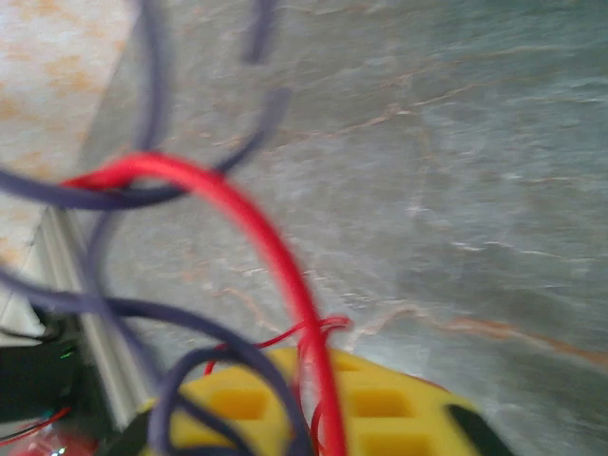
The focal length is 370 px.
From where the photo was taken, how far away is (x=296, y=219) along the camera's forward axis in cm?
20.6

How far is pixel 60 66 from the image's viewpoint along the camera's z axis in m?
0.473

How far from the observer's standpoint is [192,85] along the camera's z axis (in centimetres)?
32.4

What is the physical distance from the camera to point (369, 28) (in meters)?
0.202

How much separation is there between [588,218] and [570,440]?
0.226 ft

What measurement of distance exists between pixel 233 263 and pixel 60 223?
14.92 inches

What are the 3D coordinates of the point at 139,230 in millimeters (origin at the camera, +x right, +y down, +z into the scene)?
(-150, 5, 330)

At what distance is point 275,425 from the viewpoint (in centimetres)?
5.9

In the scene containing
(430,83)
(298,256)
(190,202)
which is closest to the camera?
(430,83)

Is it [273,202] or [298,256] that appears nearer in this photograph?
[298,256]

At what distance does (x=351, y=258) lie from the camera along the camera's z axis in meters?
0.177

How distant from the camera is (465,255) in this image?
0.143 metres

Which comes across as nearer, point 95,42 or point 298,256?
point 298,256

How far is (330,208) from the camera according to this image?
19.2cm

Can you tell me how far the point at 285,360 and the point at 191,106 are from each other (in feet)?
0.935

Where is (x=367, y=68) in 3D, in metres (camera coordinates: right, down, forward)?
(0.032, -0.083, 0.196)

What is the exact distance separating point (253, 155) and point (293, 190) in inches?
1.95
